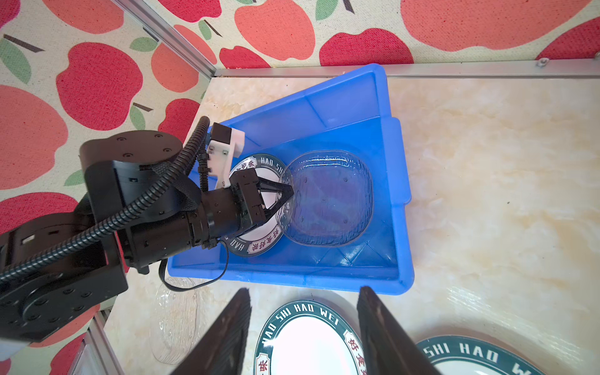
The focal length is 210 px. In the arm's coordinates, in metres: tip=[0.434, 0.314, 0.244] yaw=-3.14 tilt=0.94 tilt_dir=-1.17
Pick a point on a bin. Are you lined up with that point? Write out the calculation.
Bin: pixel (404, 169)
Spot straight below the gripper: (380, 276)
Gap right in the picture: about 0.051 m
Gap up in the picture: about 0.097 m
Picture right, in the arm's axes = (cos(yaw), sin(yaw)) = (cos(-3.14), sin(-3.14)) = (-1.000, -0.002)
Picture up, in the arm's axes = (-sin(yaw), cos(yaw)) = (0.002, -1.000)
Move = gap right * picture right + gap up * picture up = 0.051 * (-1.000, -0.002) + 0.097 * (0.002, -1.000) = (-0.051, -0.097) m
Target = tip + move = (0.434, 0.314) + (-0.051, -0.097) = (0.383, 0.217) m
Distance to move = sqrt((-0.051)^2 + (-0.097)^2) = 0.110 m
Lined up (within 0.02 m)? 0.110 >= 0.02, so no
